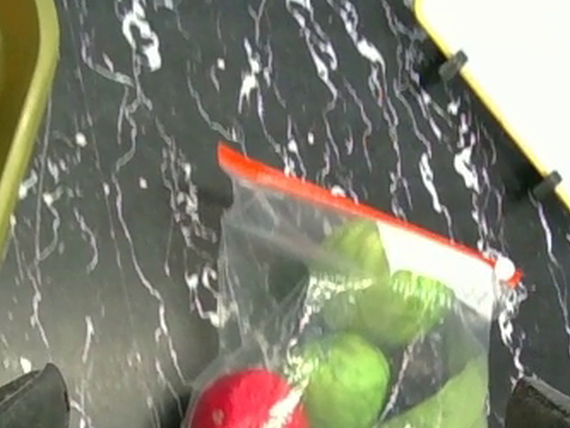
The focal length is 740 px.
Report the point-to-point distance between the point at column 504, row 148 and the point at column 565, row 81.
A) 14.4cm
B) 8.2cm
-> B
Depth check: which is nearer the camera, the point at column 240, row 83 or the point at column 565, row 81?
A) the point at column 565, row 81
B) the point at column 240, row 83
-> B
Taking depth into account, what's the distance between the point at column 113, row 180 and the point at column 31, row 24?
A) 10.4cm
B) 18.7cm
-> B
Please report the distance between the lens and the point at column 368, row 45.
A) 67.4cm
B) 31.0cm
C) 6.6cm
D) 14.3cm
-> A
